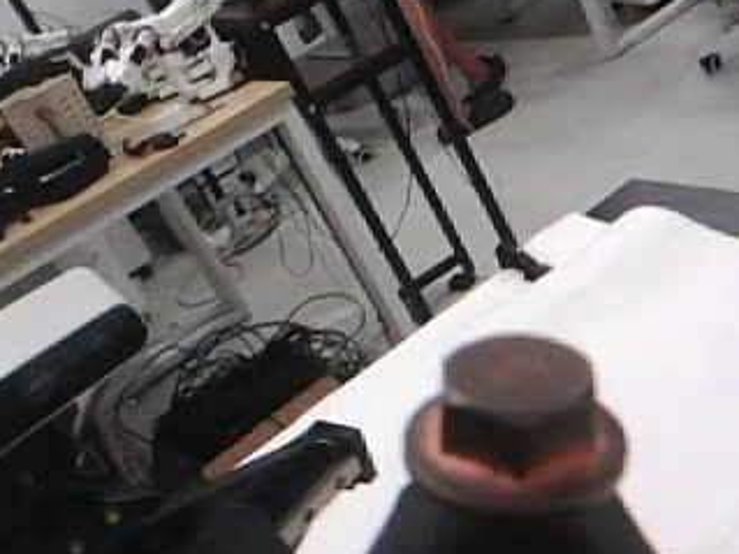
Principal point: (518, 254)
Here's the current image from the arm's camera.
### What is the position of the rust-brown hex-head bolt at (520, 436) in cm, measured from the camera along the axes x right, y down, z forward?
(0.0, 1.6, 9.8)

